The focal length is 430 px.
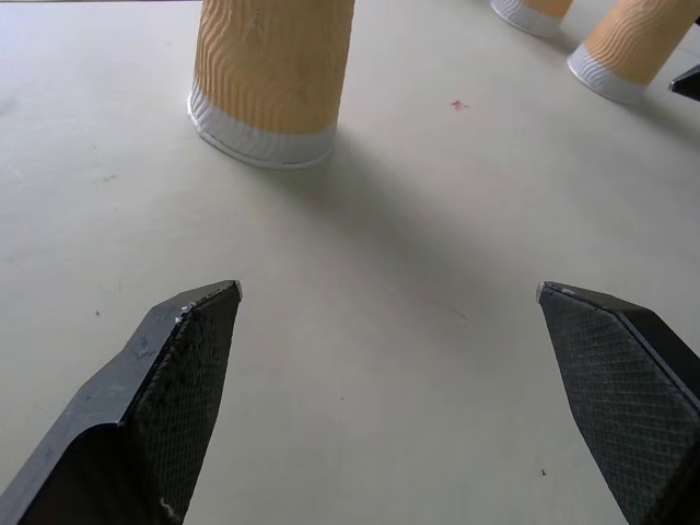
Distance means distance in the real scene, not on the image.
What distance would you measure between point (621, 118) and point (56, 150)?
0.403 metres

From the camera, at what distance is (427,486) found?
14.1 cm

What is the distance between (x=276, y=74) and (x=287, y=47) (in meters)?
0.012

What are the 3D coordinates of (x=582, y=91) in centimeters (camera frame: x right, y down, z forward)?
(19.9, -15.0, 36.5)

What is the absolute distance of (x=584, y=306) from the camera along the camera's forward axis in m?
0.081

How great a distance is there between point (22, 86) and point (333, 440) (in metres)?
0.218

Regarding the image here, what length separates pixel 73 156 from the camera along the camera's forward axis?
0.187 metres

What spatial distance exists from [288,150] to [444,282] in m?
0.095

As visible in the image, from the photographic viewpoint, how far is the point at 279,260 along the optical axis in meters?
0.180

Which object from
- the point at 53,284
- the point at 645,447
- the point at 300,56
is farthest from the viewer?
the point at 300,56

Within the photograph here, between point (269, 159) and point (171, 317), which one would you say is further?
point (269, 159)

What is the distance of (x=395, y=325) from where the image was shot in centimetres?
17.5

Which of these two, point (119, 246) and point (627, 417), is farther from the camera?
point (119, 246)

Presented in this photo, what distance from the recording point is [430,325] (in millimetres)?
180

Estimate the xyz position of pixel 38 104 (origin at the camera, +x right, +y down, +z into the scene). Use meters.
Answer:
(-0.147, -0.076, 0.200)

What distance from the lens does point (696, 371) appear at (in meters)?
0.062

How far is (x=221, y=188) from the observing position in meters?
0.197

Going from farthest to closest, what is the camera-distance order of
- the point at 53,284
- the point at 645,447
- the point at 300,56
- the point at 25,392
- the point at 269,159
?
1. the point at 269,159
2. the point at 300,56
3. the point at 53,284
4. the point at 25,392
5. the point at 645,447

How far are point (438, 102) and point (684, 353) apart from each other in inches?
10.08

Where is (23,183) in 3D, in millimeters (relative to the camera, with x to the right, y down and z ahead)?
(-133, -34, 172)

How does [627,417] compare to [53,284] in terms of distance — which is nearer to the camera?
[627,417]

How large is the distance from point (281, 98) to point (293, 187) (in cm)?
4.2

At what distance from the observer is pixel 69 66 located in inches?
8.72
